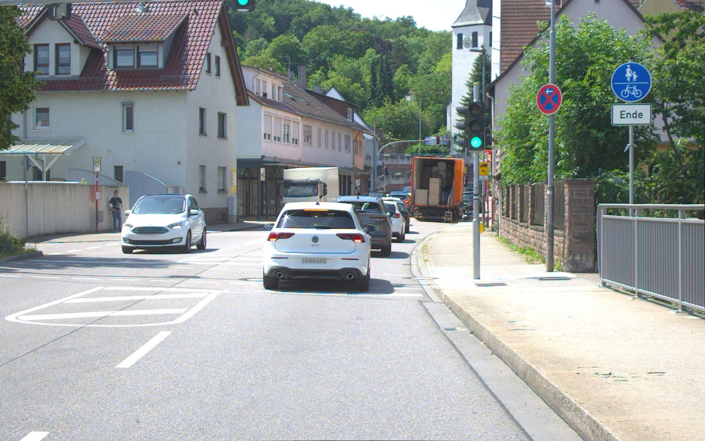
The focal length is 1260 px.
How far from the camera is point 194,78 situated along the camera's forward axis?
61930 mm

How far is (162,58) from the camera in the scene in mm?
63074

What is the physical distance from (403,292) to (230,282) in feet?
11.1

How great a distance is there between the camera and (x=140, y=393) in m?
9.84

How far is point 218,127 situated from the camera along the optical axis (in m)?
65.4

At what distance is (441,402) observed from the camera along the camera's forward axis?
960 centimetres

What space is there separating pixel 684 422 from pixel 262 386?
3687mm

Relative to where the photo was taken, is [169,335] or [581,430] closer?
[581,430]

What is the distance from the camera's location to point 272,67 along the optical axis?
253 ft

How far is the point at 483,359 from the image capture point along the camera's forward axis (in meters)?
12.3

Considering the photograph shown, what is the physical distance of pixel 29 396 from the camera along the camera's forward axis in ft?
31.0

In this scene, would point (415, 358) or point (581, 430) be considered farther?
point (415, 358)

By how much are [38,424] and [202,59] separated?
55.5 metres

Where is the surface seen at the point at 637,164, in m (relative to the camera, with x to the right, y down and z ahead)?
(6.23, -1.11, 27.32)

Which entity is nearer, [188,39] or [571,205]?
[571,205]

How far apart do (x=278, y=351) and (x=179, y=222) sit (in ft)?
69.7

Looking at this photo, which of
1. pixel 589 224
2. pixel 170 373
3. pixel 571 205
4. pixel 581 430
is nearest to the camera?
pixel 581 430

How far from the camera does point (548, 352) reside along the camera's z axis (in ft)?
38.6

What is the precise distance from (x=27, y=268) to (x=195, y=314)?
30.4 feet

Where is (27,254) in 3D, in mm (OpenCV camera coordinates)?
(-7329, 871, 28591)

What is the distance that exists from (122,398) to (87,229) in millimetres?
40823

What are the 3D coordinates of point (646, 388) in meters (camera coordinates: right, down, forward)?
(2.22, 1.28, 9.41)

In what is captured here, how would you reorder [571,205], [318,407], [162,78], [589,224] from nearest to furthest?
[318,407] < [589,224] < [571,205] < [162,78]
